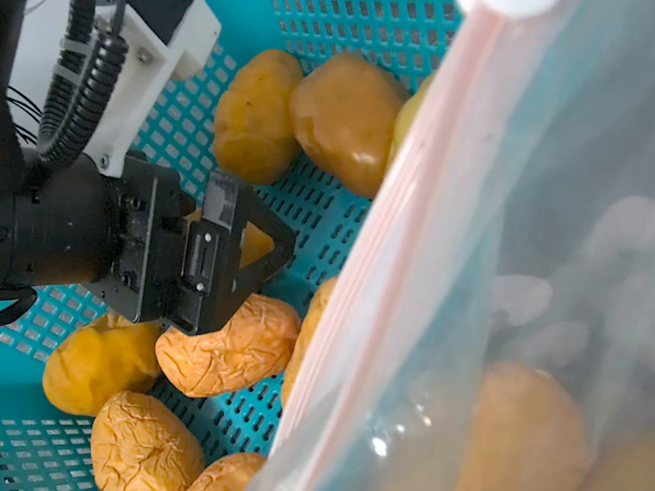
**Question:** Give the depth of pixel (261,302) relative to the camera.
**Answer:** around 10.4 inches

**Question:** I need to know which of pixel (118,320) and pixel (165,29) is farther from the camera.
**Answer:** pixel (118,320)

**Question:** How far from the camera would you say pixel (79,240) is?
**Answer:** around 7.4 inches

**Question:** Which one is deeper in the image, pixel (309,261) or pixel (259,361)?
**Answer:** pixel (309,261)

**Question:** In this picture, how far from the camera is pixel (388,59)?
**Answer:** around 12.3 inches

